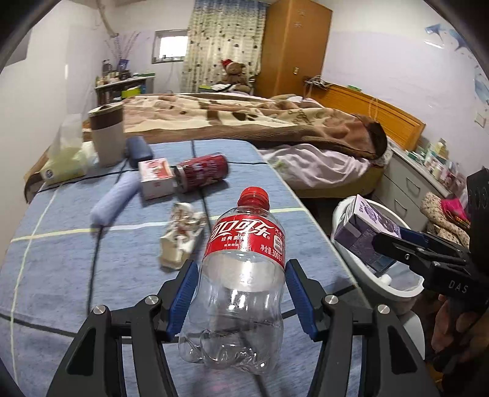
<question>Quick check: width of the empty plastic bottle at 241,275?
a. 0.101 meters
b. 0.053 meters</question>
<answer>b</answer>
